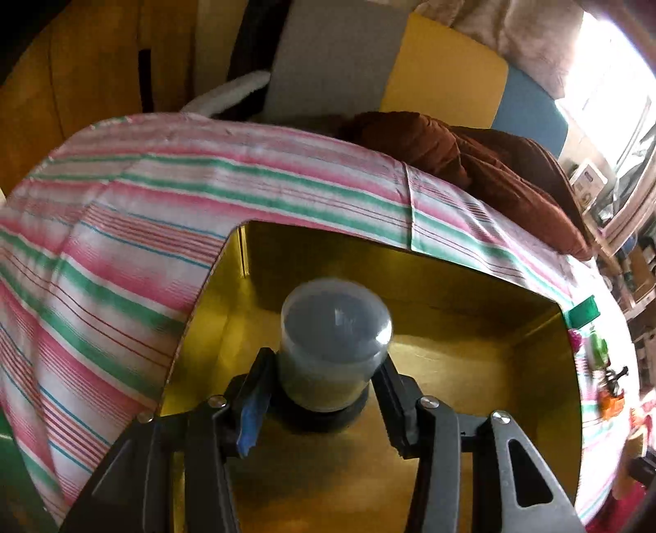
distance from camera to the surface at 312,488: 0.11 metres
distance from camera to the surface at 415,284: 0.16 metres
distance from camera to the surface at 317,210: 0.22 metres
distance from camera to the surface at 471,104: 0.55 metres
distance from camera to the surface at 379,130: 0.34 metres
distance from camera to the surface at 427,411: 0.07 metres
